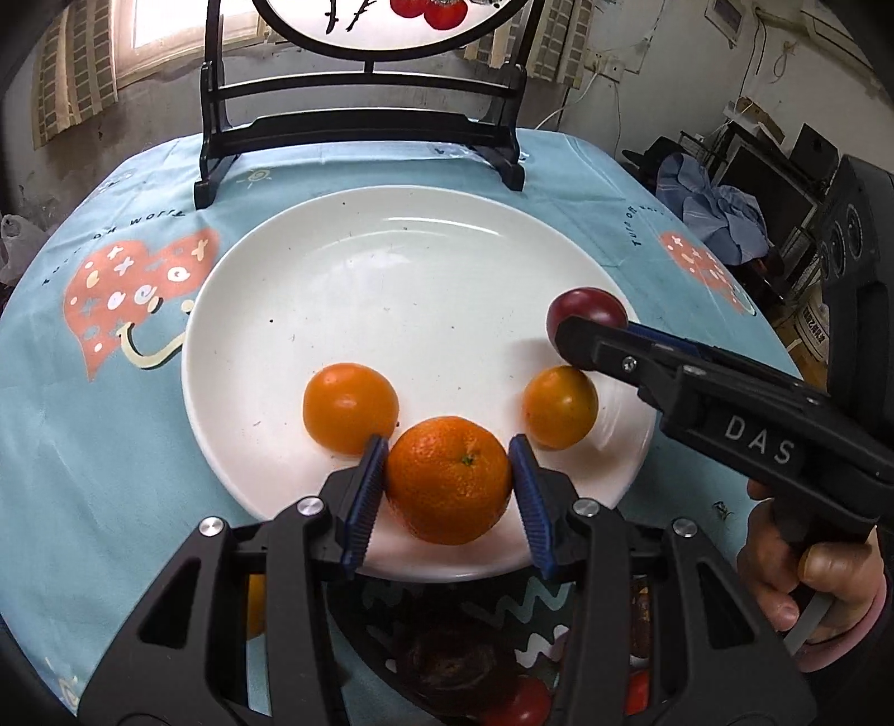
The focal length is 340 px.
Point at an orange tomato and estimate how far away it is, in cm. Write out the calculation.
Pixel: (349, 401)
Edge pixels: (303, 403), (398, 415)
Size in the image = √((398 - 303)² + (415 - 403)²) = 96 px
Real size ≈ 3.8 cm
Depth = focal length · real size / size in the image = 340 · 3.8 / 96 = 13.5 cm
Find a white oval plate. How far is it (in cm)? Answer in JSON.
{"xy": [433, 288], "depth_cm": 22.0}
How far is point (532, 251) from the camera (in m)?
0.244
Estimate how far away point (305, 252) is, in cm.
21.0
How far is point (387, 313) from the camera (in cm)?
20.0
